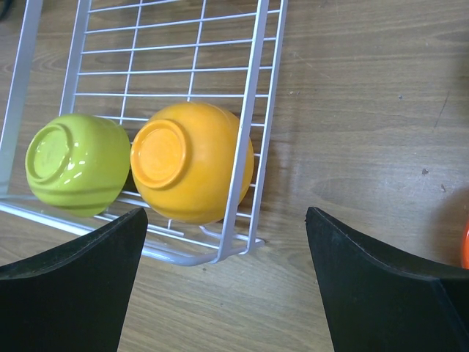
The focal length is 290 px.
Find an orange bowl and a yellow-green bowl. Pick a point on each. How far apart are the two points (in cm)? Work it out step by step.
Orange bowl: at (185, 147), depth ≈ 20.8 cm
Yellow-green bowl: at (77, 163), depth ≈ 25.6 cm
Difference in the image plane ≈ 10.6 cm
Depth difference = 25.6 - 20.8 = 4.8 cm
Distance = sqrt(difference in the image plane^2 + depth difference^2) = sqrt(10.6^2 + 4.8^2) = 11.6 cm
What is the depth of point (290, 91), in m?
0.288
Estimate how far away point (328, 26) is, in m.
0.281
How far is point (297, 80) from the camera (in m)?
0.287
